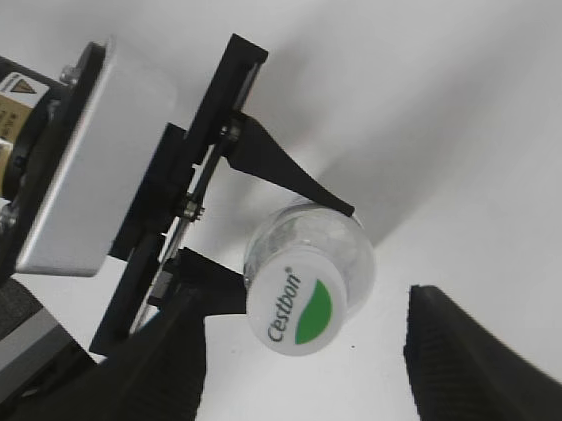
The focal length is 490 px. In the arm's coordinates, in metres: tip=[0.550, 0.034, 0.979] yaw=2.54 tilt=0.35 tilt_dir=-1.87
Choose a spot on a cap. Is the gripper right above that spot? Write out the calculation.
Cap: pixel (296, 305)
Spot straight below the gripper: (315, 296)
Gap right in the image ~ -0.006 m
Gap up in the image ~ -0.003 m
Image right, in the arm's axes = (cos(yaw), sin(yaw)) = (cos(2.54), sin(2.54)) = (-0.824, 0.566)
Image up, in the arm's axes = (-sin(yaw), cos(yaw)) = (-0.566, -0.824)
Move = gap right * image right + gap up * image up = -0.006 * (-0.824, 0.566) + (-0.003) * (-0.566, -0.824) = (0.007, -0.001) m
Target = tip + move = (0.550, 0.034) + (0.007, -0.001) = (0.557, 0.033) m
Distance to move = sqrt(0.007**2 + (-0.001)**2) = 0.007 m
Lined up (within 0.02 m)? 0.007 < 0.02, so yes
